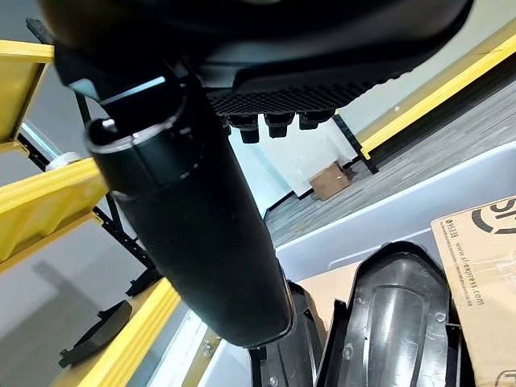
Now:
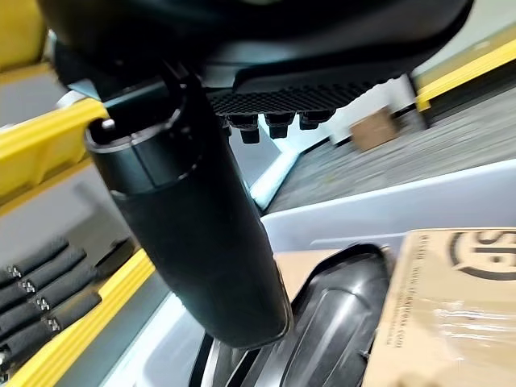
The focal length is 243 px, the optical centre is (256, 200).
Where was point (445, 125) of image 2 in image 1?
[388, 168]
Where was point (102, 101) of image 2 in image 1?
on the gripper
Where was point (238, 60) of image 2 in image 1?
on the gripper
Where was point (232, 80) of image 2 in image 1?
on the gripper
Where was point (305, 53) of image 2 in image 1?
on the gripper
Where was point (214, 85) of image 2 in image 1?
on the gripper
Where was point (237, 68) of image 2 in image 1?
on the gripper
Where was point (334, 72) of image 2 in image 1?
on the gripper
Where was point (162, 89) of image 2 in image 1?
on the gripper
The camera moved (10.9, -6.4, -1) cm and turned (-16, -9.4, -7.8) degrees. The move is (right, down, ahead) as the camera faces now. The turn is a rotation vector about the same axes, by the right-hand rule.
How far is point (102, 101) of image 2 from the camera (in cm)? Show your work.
Match in image 1: it moves with the camera, so can't triangulate
Depth by eye ~ 4.8 cm
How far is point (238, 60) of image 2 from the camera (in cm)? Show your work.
Match in image 1: it moves with the camera, so can't triangulate
Depth by eye ~ 5.0 cm
